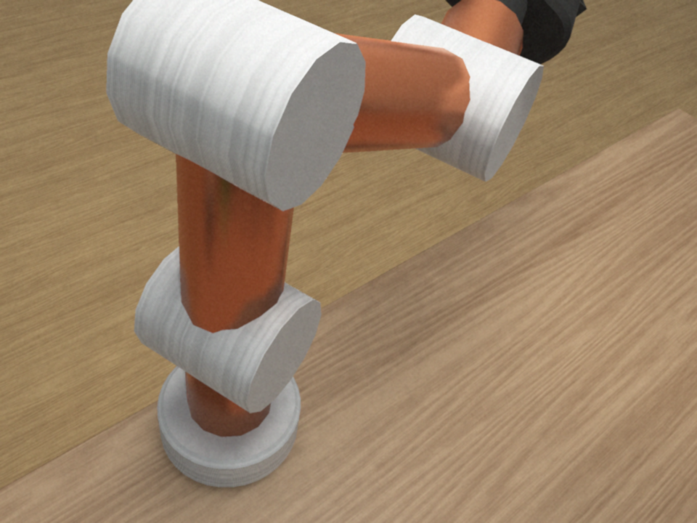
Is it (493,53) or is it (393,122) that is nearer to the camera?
(393,122)

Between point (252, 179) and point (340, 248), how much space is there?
1.30 meters

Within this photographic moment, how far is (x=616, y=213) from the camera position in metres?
0.70

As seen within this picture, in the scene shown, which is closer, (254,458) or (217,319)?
(217,319)

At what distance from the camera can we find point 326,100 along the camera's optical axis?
26.4 centimetres

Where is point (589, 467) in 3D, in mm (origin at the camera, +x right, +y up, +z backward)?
(177, -151, -492)

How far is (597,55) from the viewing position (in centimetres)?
235.2

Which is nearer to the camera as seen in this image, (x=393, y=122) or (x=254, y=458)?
(x=393, y=122)

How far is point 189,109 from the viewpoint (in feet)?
0.83

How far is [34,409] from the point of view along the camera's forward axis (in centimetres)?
118.6

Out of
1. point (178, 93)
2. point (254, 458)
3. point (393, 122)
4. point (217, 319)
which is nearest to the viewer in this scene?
point (178, 93)

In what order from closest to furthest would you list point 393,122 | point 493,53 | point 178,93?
point 178,93
point 393,122
point 493,53

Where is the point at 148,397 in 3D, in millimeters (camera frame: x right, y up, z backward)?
(-368, -250, -1230)

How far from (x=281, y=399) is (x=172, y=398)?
0.07 metres

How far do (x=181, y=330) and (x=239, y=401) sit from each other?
0.163 feet

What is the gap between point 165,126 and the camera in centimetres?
26.3

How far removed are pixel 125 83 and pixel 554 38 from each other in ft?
1.08

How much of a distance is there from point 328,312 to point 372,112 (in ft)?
0.90

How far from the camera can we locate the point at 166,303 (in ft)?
1.19

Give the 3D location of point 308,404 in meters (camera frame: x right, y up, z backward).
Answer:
(-0.029, -0.106, -0.497)

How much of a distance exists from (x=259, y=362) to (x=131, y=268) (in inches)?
45.84

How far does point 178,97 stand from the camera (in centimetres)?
25.2

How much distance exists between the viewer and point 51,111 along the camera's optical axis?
175.1 cm
